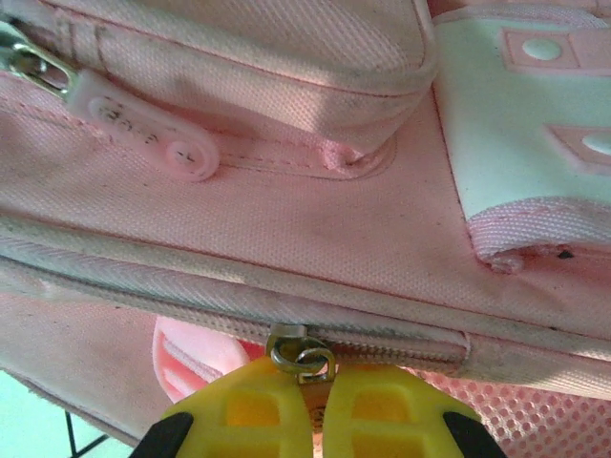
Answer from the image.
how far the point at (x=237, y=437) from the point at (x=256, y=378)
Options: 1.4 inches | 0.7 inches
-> 0.7 inches
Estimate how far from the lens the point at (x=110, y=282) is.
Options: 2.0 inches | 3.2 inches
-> 3.2 inches
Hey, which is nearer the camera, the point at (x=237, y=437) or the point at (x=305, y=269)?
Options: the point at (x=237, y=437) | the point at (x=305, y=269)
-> the point at (x=237, y=437)
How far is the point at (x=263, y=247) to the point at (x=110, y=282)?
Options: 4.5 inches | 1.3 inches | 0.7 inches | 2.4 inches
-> 1.3 inches
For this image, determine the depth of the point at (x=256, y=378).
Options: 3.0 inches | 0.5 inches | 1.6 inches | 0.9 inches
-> 3.0 inches
